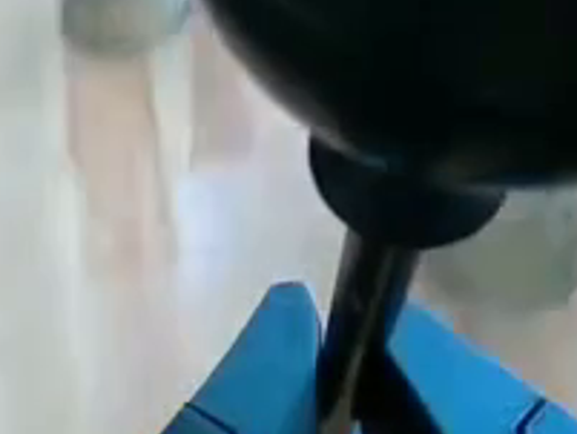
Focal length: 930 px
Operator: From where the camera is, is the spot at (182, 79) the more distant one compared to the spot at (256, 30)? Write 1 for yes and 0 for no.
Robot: 1
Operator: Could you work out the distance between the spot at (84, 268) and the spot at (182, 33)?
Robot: A string stretched from the spot at (84, 268) to the spot at (182, 33) would measure 14.6 centimetres.
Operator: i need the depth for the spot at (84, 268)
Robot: The distance between the lens and the spot at (84, 268) is 40.3 centimetres.
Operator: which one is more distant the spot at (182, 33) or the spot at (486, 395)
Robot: Of the spot at (182, 33) and the spot at (486, 395), the camera is farther from the spot at (182, 33).
